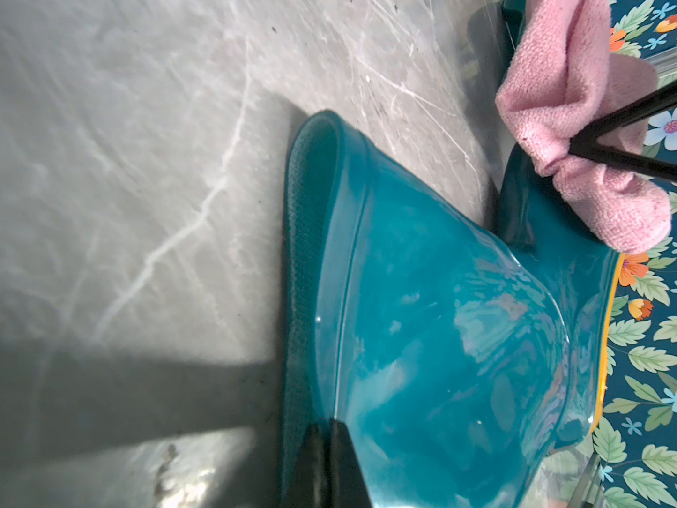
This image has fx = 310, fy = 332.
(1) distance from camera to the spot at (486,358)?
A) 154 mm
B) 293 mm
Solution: A
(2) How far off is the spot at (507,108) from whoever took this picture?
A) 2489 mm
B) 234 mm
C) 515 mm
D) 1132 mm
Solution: B
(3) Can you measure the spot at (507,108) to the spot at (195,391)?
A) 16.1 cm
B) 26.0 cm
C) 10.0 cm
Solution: B
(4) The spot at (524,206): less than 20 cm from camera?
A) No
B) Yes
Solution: A
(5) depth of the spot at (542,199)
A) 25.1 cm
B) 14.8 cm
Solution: A
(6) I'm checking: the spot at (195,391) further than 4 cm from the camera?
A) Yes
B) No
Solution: A
